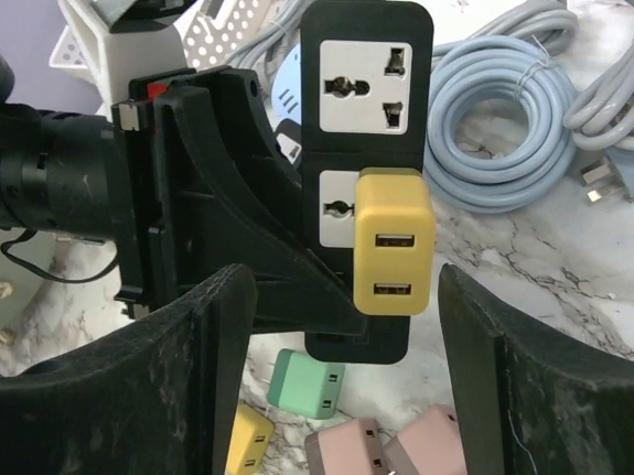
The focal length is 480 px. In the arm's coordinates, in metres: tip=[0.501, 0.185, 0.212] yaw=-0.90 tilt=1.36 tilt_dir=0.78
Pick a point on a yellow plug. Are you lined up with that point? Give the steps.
Yellow plug: pixel (395, 216)
Spot straight below the gripper: (498, 363)
Error right in the picture ≈ 0.016 m (measured parallel to the ground, though from here the point appears left of the landing spot)
Error up in the picture ≈ 0.018 m
Picture right, in the arm's axes = (cos(yaw), sin(yaw)) = (cos(-0.90), sin(-0.90)) = (0.622, -0.783)
Picture up, in the arm's axes = (-sin(yaw), cos(yaw)) = (0.783, 0.622)
Move = error right × picture right + error up × picture up = 0.016 × (0.622, -0.783) + 0.018 × (0.783, 0.622) = (0.024, -0.001) m
New position = tip + move = (0.501, 0.185) + (0.024, -0.001) = (0.525, 0.184) m
Distance to move = √(0.024² + (-0.001)²) = 0.024 m
Lined up (within 0.02 m)? 0.024 ≥ 0.02, so no
